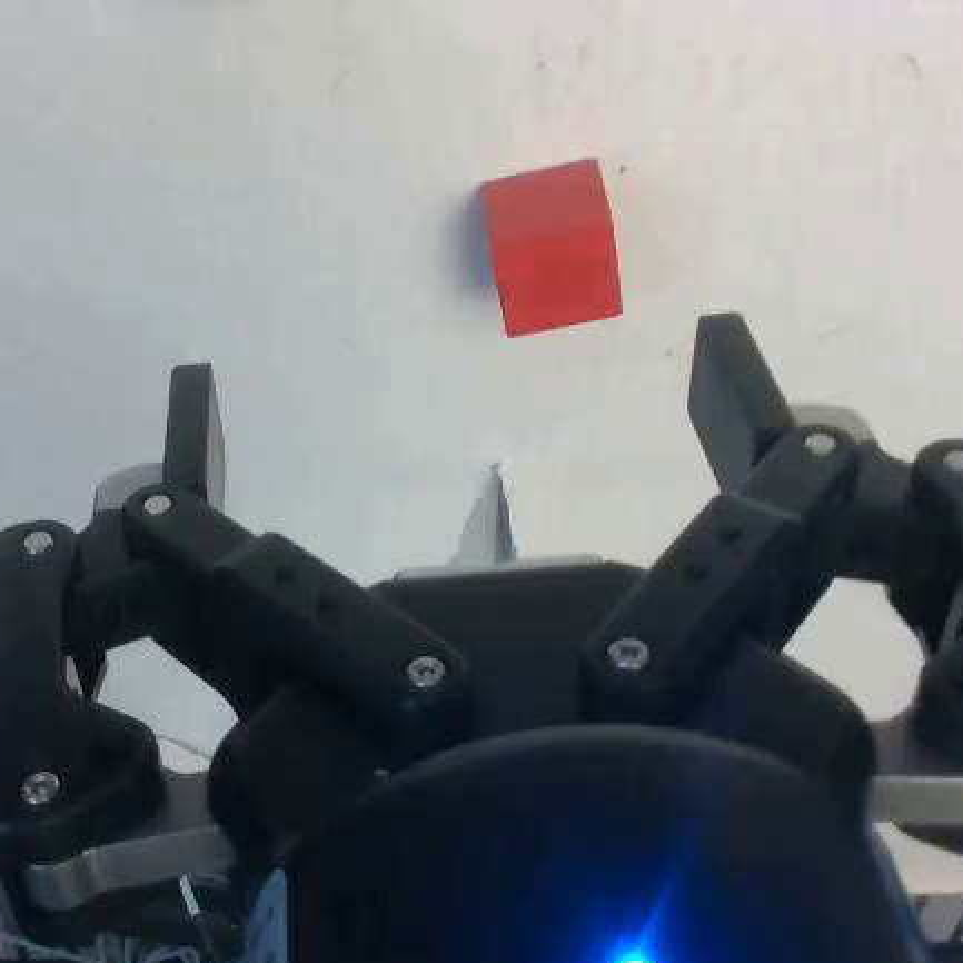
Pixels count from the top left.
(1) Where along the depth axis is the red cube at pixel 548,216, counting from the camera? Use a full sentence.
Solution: The camera depth at the red cube at pixel 548,216 is 0.556 m.
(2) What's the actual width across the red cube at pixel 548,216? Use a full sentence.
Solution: To grasp the red cube at pixel 548,216, the gripper must open about 0.048 m.
